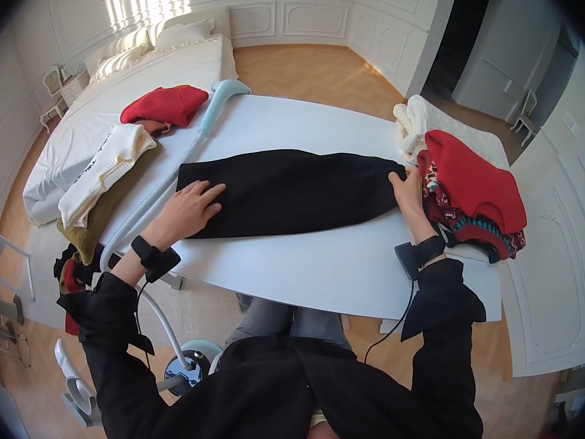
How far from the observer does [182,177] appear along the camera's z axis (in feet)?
1.45

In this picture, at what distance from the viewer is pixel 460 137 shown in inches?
18.23

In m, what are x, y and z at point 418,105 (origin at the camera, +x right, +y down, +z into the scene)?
(0.333, -0.300, 0.471)

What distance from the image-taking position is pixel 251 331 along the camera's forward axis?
21.21 inches

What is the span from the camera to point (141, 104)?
529mm

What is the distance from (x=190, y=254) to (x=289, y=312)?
35.7 centimetres

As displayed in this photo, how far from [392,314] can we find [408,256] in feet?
0.36

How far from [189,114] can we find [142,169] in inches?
8.67

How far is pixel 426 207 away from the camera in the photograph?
0.41 metres

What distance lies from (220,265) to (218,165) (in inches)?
8.63

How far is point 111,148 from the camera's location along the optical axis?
1.405 feet

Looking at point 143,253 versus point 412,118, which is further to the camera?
point 412,118

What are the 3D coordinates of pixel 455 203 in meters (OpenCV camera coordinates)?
(0.322, -0.032, 0.358)

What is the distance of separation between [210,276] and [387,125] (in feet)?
2.10

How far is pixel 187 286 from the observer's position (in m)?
1.08

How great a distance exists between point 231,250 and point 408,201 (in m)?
0.34

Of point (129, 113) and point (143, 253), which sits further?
point (129, 113)

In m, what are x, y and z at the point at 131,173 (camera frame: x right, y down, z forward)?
(-0.398, -0.115, 0.446)

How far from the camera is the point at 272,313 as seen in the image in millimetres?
582

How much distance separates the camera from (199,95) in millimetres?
604
